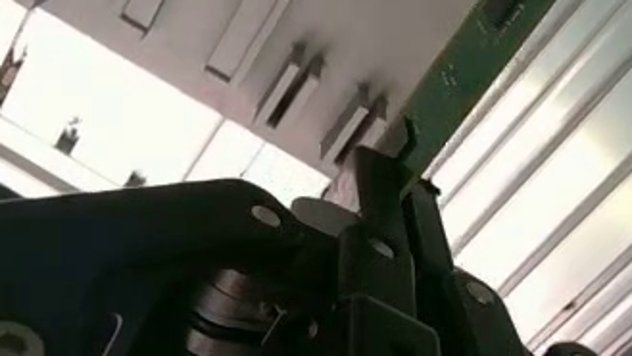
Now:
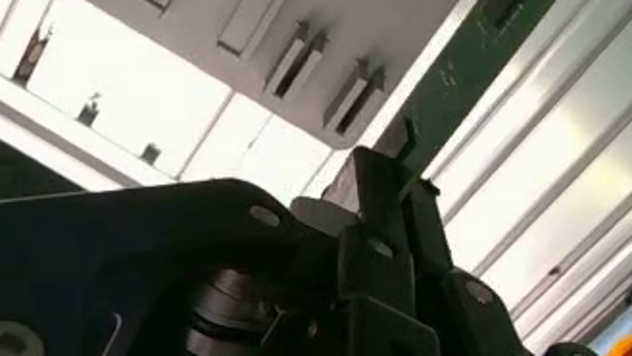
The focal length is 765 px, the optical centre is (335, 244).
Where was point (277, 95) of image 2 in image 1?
[270, 123]
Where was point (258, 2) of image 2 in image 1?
[248, 24]
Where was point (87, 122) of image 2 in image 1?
[66, 149]
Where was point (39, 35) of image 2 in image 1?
[13, 57]
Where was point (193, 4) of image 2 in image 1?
[178, 25]
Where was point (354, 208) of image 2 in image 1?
on the gripper
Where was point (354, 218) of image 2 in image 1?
on the gripper
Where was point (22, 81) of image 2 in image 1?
out of view
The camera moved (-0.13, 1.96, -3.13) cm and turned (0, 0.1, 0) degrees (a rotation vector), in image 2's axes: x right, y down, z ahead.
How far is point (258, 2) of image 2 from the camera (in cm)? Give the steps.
Same point in image 1: (248, 24)
Lens distortion: small
With the camera's turn undone = (248, 24) rotated by (0, -0.1, 0) degrees = (247, 24)
Parallax in y = 24 - 2 = 22 px
Pixels from centre = 24 - 244 = -220 px
Depth = (focal length * move down - pixels from centre * move ahead) / parallax = (765 * 1.96 - (-220) * (-3.13)) / 22 = (1499.4 - 688.6) / 22 = 810.8 / 22 = 36.9 cm
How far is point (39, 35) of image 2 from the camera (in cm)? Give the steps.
Same point in image 1: (13, 57)
Lens distortion: small
With the camera's turn undone = (13, 57) rotated by (0, -0.1, 0) degrees = (11, 57)
Parallax in x = 11 - 39 = -28 px
Pixels from centre = 11 - 335 = -324 px
Depth = (focal length * move right - pixels from centre * move ahead) / parallax = (765 * (-0.13) - (-324) * (-3.13)) / (-28) = (-99.45 - 1014.12) / (-28) = -1113.57 / (-28) = 39.8 cm
